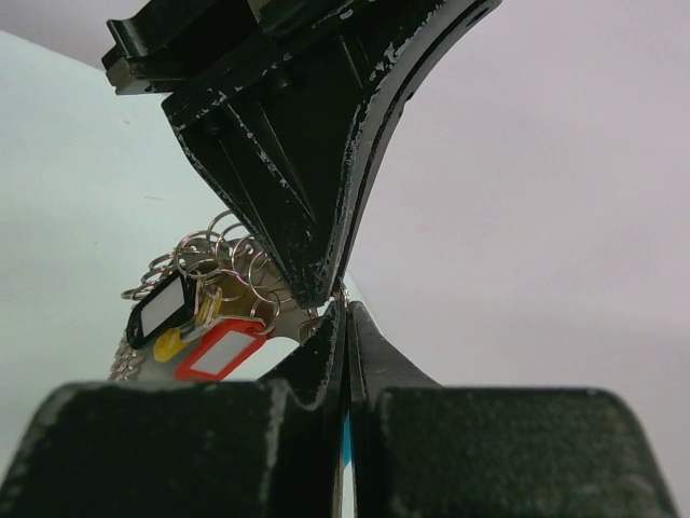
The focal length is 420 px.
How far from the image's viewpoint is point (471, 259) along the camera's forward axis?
2.360 feet

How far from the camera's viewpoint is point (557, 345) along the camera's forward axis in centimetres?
65.3

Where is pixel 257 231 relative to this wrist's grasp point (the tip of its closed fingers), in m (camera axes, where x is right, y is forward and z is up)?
(-0.032, 0.002, 0.028)

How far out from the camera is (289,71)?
0.12m

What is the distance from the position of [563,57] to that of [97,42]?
2.298ft

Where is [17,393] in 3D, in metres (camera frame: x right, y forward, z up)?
(-0.237, 0.298, -0.094)

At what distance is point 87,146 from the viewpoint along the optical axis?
1.609ft

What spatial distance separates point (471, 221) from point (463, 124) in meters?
0.17

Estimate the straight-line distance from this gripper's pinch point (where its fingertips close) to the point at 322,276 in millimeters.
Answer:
15

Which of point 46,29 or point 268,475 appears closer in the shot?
point 268,475

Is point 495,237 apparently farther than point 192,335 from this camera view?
Yes

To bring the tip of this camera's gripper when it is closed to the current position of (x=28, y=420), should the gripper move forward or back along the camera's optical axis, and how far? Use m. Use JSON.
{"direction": "forward", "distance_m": 0.142}

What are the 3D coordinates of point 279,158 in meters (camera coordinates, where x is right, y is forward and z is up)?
(-0.023, 0.138, 0.034)

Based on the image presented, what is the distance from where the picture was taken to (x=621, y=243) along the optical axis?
2.005 ft

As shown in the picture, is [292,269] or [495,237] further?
[495,237]

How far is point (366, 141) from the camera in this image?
5.17 inches

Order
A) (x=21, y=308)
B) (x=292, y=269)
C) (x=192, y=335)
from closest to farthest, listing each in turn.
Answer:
(x=292, y=269), (x=192, y=335), (x=21, y=308)

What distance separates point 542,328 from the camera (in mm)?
664

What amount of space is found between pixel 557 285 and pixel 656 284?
4.98 inches

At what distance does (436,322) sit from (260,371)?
1.208ft

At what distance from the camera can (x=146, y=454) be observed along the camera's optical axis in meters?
0.03

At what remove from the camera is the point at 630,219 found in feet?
1.99

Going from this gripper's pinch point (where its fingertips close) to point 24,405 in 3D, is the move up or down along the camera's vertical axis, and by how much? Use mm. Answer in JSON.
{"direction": "down", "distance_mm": 85}

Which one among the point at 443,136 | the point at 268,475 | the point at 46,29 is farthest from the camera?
the point at 443,136

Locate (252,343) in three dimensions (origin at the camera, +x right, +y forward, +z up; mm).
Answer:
(-43, 186, -36)

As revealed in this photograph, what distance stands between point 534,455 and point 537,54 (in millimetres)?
778

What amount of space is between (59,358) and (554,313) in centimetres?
63.9
